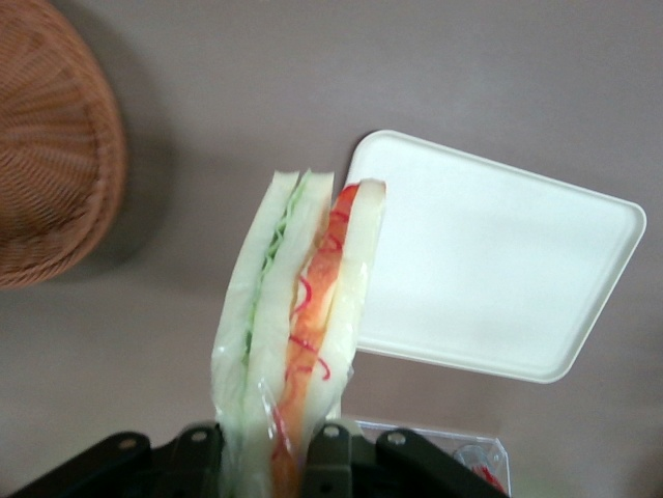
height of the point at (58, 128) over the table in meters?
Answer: 0.016
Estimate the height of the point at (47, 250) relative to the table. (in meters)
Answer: 0.040
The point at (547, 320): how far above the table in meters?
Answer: 0.000
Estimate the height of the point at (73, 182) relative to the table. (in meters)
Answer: 0.016
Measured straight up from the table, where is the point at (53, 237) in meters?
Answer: 0.027
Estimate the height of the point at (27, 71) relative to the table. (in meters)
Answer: 0.017
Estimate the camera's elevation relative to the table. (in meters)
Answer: 0.447
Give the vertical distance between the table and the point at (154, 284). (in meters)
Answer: 0.000
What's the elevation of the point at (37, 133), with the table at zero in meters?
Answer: 0.017
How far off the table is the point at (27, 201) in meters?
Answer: 0.017
